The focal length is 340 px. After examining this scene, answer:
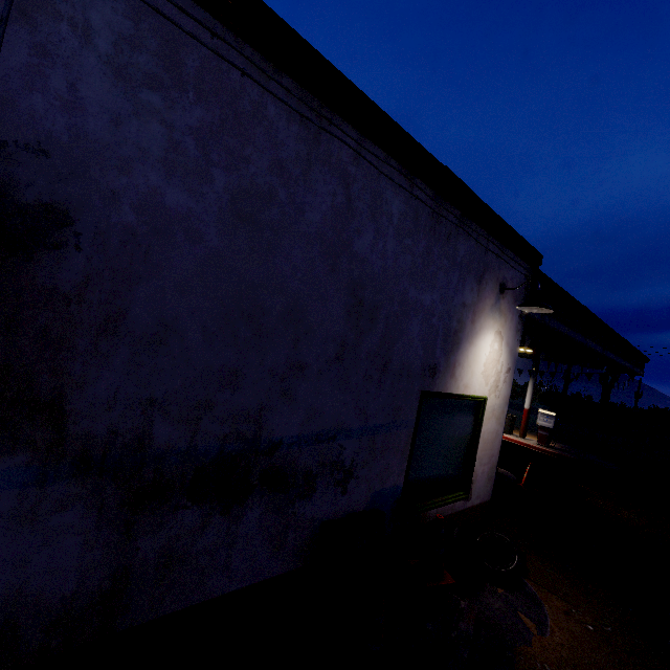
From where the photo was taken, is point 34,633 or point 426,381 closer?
point 34,633

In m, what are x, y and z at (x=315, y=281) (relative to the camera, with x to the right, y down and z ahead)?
(-0.17, -0.46, 2.88)

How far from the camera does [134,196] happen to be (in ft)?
6.48

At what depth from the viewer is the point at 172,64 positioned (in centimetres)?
202

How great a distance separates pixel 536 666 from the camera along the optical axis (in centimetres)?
349

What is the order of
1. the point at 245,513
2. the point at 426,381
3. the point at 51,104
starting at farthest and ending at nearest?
the point at 426,381, the point at 245,513, the point at 51,104

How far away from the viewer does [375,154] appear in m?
3.12

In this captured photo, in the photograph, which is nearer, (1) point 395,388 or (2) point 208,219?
(2) point 208,219

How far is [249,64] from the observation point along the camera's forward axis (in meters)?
2.31

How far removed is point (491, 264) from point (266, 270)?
11.8ft

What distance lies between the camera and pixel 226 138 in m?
2.27

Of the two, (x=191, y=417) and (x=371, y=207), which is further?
(x=371, y=207)

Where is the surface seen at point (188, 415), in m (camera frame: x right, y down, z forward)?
(-1.01, 0.56, 2.32)

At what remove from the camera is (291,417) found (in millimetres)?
2877

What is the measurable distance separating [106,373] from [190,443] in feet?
2.39

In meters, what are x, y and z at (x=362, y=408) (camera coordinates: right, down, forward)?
(0.28, 0.76, 3.43)

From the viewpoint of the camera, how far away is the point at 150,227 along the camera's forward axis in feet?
6.71

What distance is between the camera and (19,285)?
1.71 m

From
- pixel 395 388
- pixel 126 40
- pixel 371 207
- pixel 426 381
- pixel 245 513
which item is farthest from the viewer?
pixel 426 381

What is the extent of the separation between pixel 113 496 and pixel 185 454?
454 mm

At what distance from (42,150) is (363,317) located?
2504mm

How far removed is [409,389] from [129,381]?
2847mm

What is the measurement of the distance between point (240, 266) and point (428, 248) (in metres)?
2.30
